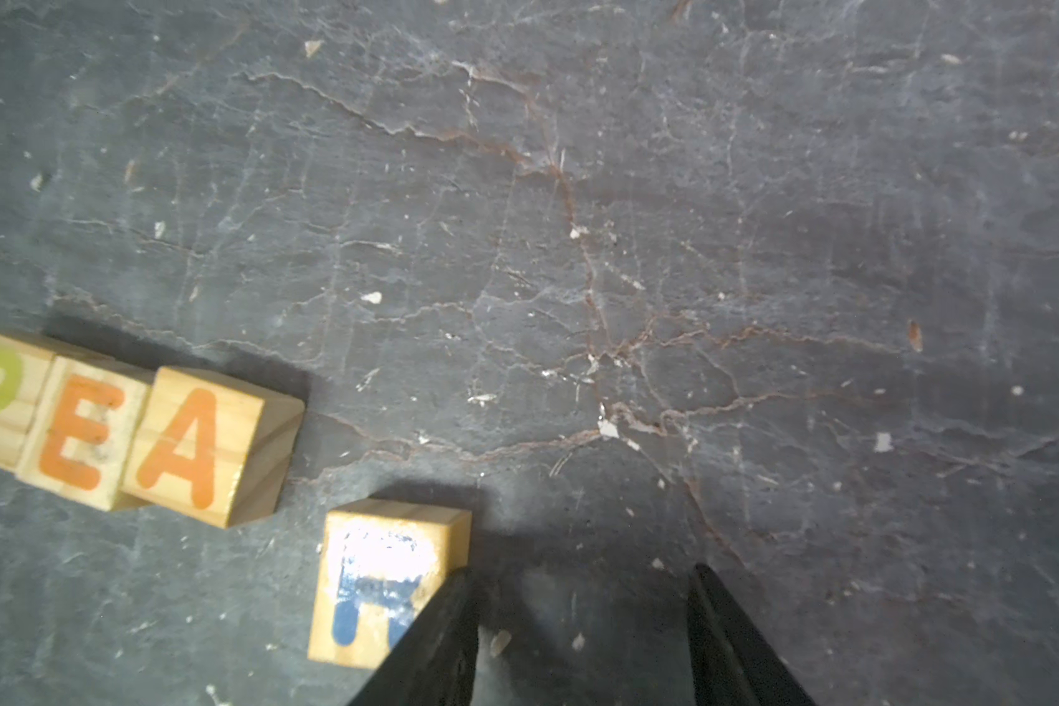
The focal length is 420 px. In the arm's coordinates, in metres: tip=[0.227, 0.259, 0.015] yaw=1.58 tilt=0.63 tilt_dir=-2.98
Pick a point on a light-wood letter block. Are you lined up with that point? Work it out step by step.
Light-wood letter block: at (92, 395)
Where the gripper would land if lowered straight down: (588, 591)
Offset right in the picture ≈ -0.123 m
Offset up in the picture ≈ 0.042 m
Picture right, in the arm's axes = (cos(yaw), sin(yaw)) = (cos(1.58), sin(1.58)) = (-0.009, 1.000)
Picture up, in the arm's axes = (-sin(yaw), cos(yaw)) = (-1.000, -0.009)
Move = offset right · picture right + offset up · picture up = -0.123 · (-0.009, 1.000) + 0.042 · (-1.000, -0.009) = (-0.041, -0.123) m
Goal = tip + move = (0.227, 0.259) + (-0.041, -0.123) = (0.186, 0.136) m
Distance to move = √((-0.041)² + (-0.123)²) = 0.130 m
Lined up (within 0.02 m)? 0.130 ≥ 0.02, so no
